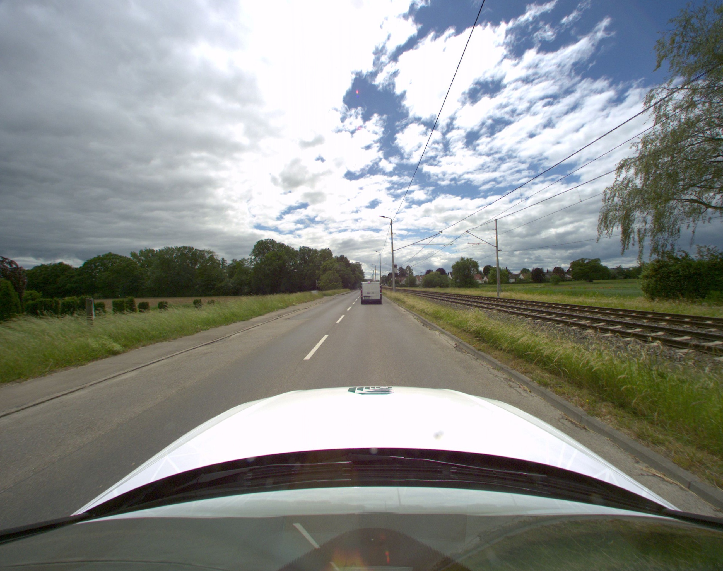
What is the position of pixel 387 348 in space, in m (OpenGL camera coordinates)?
(0.52, -1.56, -6.57)

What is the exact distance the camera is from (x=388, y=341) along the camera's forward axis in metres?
7.63

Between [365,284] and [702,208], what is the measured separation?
22734mm

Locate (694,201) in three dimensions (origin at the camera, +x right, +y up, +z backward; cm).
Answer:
(2043, 507, -1686)

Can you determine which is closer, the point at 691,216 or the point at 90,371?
the point at 90,371

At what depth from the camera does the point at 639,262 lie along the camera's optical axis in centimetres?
1890

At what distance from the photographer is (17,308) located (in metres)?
12.2

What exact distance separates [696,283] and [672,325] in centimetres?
1319

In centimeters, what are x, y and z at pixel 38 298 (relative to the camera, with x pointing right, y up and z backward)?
(-1976, -88, -1631)

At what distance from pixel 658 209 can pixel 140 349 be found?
947 inches

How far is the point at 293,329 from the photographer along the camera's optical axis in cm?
1051

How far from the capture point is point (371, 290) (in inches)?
896

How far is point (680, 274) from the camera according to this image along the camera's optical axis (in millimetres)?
17400

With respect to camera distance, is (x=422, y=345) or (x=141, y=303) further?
(x=141, y=303)

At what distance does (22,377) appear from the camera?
528 centimetres

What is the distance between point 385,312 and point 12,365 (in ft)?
43.6

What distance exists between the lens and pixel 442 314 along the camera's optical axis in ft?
35.2

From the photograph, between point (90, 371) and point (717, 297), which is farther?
point (717, 297)

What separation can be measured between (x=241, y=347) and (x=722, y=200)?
29687 millimetres

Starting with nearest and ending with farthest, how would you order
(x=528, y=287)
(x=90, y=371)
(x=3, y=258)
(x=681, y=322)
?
1. (x=90, y=371)
2. (x=681, y=322)
3. (x=3, y=258)
4. (x=528, y=287)

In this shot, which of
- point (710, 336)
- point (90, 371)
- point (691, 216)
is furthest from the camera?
point (691, 216)

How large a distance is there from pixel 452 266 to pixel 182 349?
72.9 meters

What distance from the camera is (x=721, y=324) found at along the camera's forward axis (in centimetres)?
916
